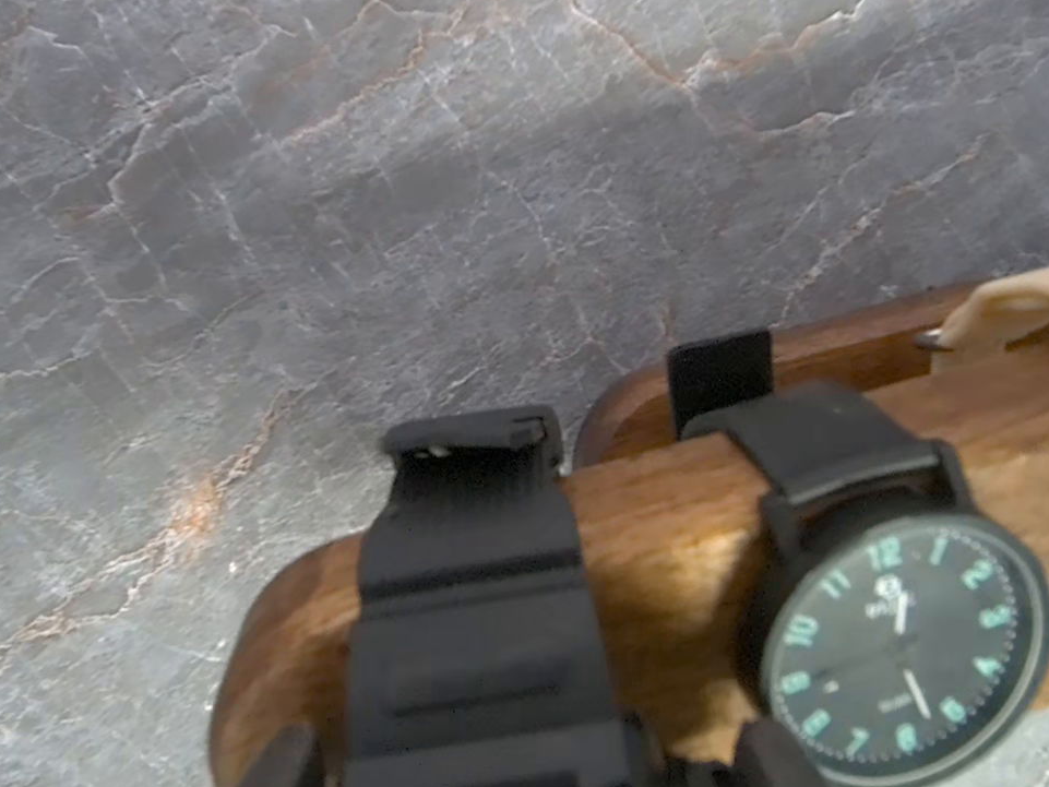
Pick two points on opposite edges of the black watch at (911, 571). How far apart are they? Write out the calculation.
Real span ~ 3.4 cm
Edges: (745, 616), (1021, 542)
Apparent span = sqrt((1021 - 745)**2 + (616 - 542)**2) = 286 px
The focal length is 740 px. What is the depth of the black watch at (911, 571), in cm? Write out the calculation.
Distance from the camera = focal length * real span / apparent span = 740 * 3.4 / 286 = 8.8 cm
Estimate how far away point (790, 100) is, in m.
0.178
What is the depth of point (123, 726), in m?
0.185
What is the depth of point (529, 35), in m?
0.175
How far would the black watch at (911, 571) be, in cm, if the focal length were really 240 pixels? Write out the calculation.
Distance from the camera = focal length * real span / apparent span = 240 * 3.4 / 286 = 2.9 cm
